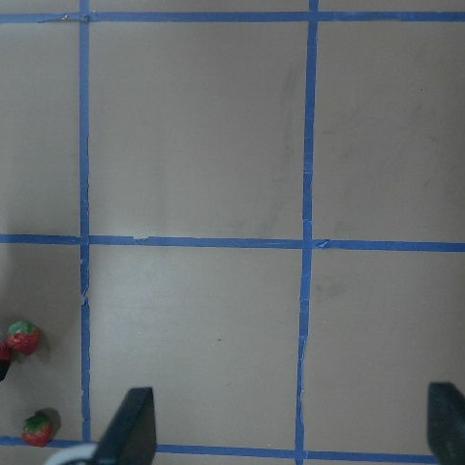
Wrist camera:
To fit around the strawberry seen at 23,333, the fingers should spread 33 mm.
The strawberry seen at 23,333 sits 478 mm from the camera.
